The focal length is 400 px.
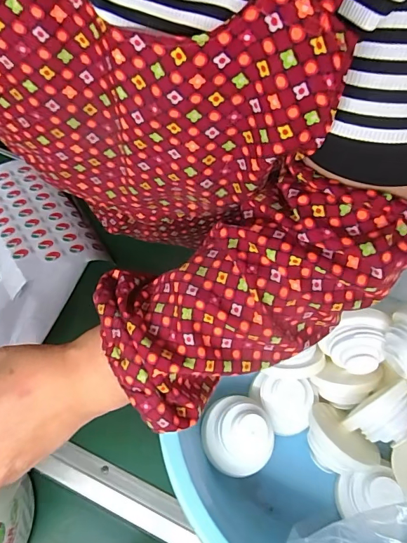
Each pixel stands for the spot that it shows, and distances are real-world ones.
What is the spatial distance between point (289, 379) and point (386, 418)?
10.4cm

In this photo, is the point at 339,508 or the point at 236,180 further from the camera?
the point at 339,508

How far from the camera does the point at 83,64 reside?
24.5 centimetres

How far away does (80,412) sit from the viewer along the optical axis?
296mm

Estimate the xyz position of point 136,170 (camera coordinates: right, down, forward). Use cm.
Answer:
(-4.8, -7.3, 28.9)

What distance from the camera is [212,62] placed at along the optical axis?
20.5 cm

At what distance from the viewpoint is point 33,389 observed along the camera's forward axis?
0.283m

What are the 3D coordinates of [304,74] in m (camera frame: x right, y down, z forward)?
(0.049, -0.096, 0.196)

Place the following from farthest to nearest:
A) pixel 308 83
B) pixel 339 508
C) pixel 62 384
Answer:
pixel 339 508 > pixel 62 384 > pixel 308 83

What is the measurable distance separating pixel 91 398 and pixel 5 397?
0.058m

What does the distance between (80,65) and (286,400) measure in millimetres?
380

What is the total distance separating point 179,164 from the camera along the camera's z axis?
267mm

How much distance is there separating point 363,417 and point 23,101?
412 mm

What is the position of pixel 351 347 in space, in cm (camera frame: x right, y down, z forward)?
(15.6, 8.0, 42.2)

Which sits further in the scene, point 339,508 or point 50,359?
point 339,508

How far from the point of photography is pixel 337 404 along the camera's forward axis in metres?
0.468

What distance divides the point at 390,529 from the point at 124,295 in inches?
10.36

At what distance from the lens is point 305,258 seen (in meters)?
0.237

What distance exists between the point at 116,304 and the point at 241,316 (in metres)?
0.088

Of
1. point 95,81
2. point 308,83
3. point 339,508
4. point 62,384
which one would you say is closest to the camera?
point 308,83

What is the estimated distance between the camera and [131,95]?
233 mm

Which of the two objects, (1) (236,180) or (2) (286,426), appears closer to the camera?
(1) (236,180)

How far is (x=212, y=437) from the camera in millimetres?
426
